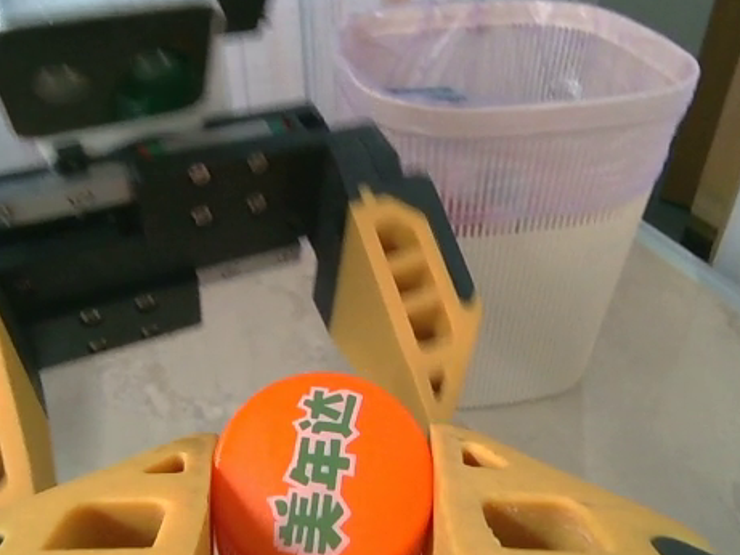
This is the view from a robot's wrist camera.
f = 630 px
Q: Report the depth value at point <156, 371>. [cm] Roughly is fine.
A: 63 cm
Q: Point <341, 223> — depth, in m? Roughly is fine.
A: 0.17 m
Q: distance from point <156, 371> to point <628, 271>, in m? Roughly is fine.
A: 0.54 m
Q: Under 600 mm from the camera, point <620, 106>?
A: yes
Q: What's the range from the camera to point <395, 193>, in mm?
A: 168 mm
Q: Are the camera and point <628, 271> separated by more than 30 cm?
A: yes
